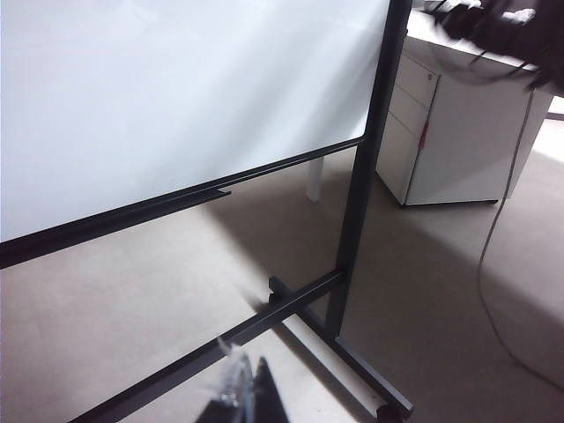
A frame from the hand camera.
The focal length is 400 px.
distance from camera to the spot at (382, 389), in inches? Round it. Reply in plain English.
Seen from the camera, the spot at (382, 389) lies at a depth of 40 in.

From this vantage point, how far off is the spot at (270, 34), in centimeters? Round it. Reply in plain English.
The spot at (270, 34) appears at a camera distance of 51 cm.

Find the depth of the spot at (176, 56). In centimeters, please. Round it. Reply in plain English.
Relative to the camera, the spot at (176, 56) sits at a depth of 44 cm.

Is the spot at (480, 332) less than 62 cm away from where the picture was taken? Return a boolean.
False

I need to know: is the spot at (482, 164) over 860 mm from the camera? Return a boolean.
True

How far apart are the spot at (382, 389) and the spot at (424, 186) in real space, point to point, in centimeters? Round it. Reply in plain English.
The distance separating the spot at (382, 389) and the spot at (424, 186) is roughly 101 cm.

